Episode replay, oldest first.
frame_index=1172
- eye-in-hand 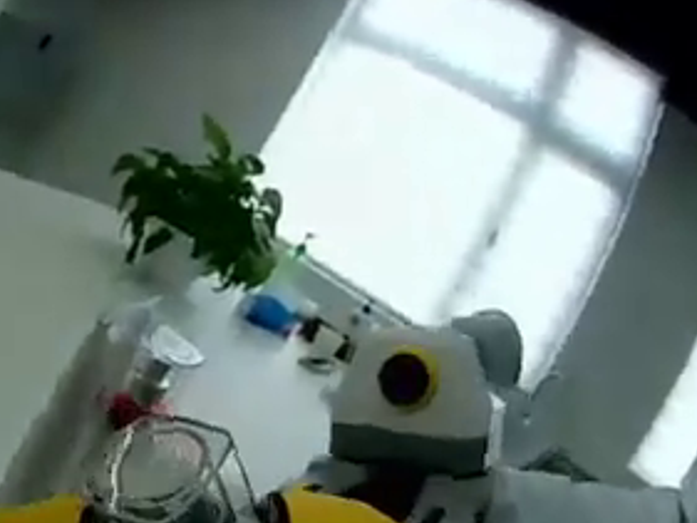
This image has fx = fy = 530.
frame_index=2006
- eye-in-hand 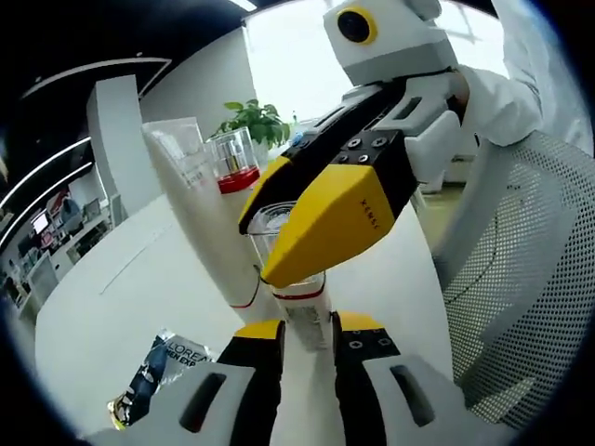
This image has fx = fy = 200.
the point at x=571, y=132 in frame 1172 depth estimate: 2.5 m.
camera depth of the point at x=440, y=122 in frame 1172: 2.6 m.
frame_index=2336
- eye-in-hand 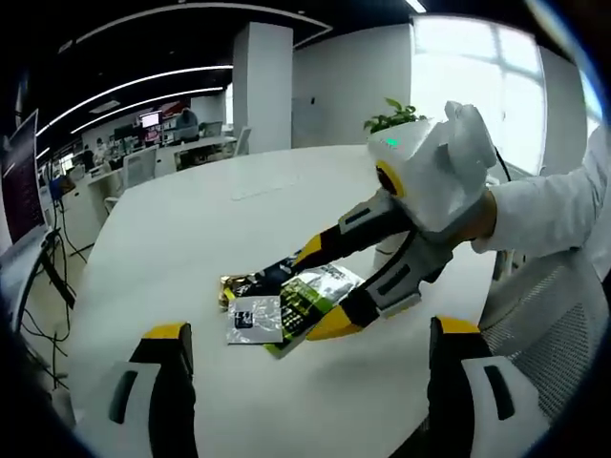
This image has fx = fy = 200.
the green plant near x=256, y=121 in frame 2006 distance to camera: 0.8 m.
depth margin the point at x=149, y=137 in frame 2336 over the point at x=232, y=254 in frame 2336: 2.9 m.
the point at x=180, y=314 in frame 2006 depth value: 0.2 m.
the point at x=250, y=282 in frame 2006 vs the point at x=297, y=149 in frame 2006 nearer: The point at x=297, y=149 in frame 2006.
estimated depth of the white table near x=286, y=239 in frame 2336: 0.4 m.
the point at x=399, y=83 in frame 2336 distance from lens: 1.9 m.
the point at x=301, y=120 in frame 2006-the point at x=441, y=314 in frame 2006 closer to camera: The point at x=441, y=314 in frame 2006.
